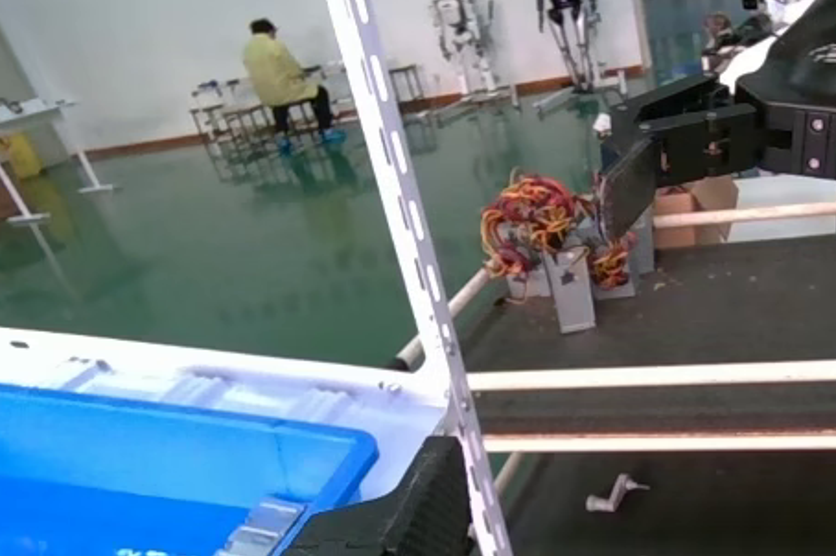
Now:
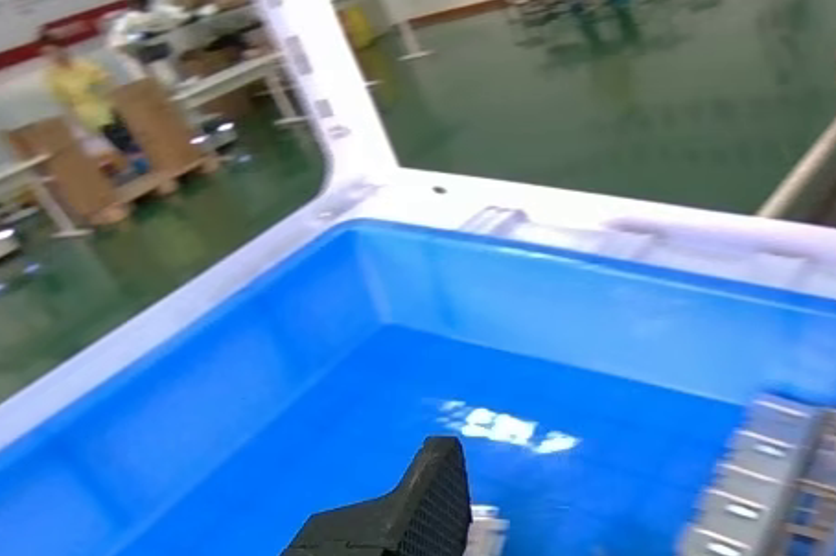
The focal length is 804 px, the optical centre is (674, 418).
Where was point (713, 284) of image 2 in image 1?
[215, 417]
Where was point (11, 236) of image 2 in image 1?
out of view
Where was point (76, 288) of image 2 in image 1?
out of view
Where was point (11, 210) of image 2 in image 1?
out of view
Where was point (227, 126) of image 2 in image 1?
out of view
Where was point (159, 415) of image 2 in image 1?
out of view
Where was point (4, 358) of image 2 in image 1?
out of view
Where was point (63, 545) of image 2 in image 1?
out of view
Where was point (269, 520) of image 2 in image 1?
out of view
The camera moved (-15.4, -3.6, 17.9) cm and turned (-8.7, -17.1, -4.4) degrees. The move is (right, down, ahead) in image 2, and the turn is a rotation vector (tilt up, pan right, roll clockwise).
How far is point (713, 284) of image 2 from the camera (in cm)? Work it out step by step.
In image 1: (215, 417)
Lens distortion: small
With the camera's turn undone = (215, 417) rotated by (8.7, 17.1, 4.4) degrees = (496, 277)
Shift in x = 496 - 713 = -217 px
Pixels from centre = 496 - 674 = -178 px
Depth = (focal length · move right - pixels from centre · move ahead) / shift = (804 · (-15.4) - (-178) · 17.9) / (-217) = (-12381.6 - (-3186.2)) / (-217) = -9195.4 / (-217) = 42.4 cm
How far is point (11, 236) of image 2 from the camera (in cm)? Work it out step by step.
In image 1: out of view, so can't triangulate
Depth by eye ≈ 388.9 cm
